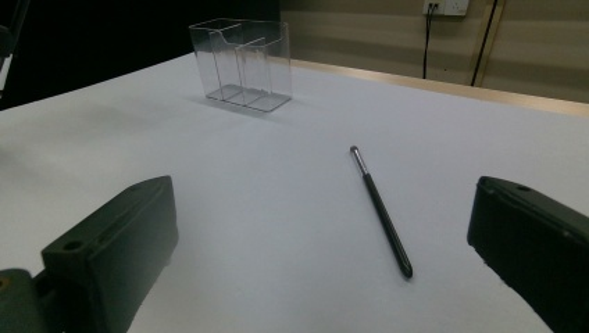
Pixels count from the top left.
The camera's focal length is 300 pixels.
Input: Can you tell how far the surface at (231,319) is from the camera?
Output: Roughly 17 cm from the viewpoint.
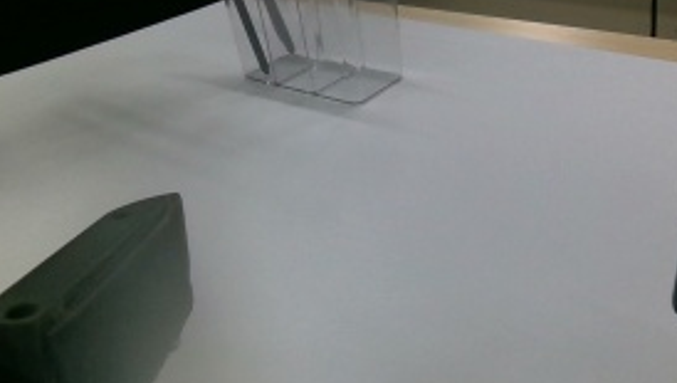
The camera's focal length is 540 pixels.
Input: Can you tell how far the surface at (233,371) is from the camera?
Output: Roughly 21 cm from the viewpoint.
